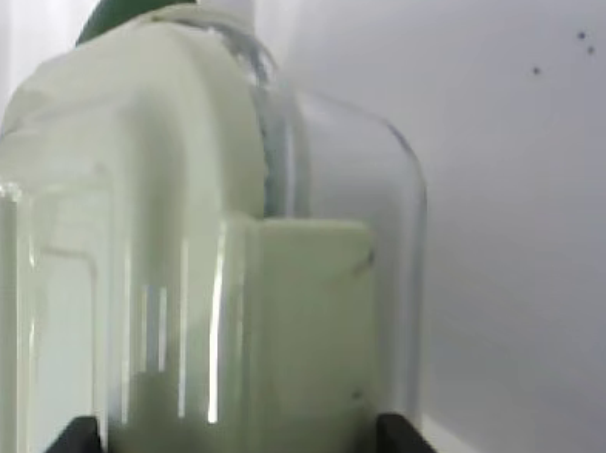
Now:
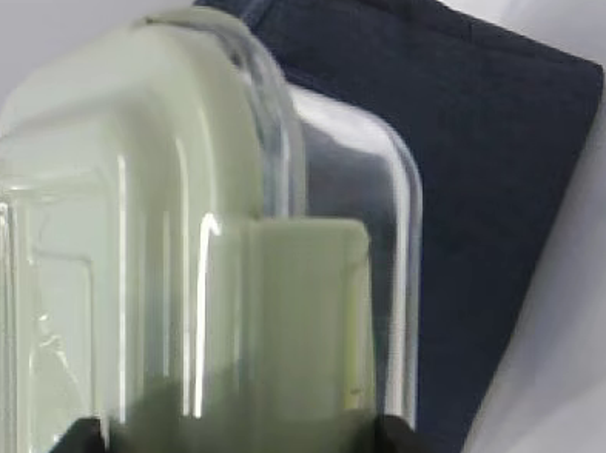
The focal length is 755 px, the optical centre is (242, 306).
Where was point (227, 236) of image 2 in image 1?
moved
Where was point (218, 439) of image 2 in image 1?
moved
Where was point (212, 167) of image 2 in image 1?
moved
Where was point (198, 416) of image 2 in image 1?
moved
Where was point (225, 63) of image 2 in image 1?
moved
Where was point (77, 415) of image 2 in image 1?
moved
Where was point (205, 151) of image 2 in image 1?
moved
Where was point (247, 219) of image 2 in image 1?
moved
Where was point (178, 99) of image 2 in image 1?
moved
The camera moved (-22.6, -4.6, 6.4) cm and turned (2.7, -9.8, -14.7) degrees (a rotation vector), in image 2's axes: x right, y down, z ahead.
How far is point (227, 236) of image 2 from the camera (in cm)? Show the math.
Same point in image 1: it moved, so can't triangulate
Depth ≈ 9.1 cm
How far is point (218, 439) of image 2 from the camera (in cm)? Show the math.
Same point in image 1: it moved, so can't triangulate
Depth ≈ 9.5 cm
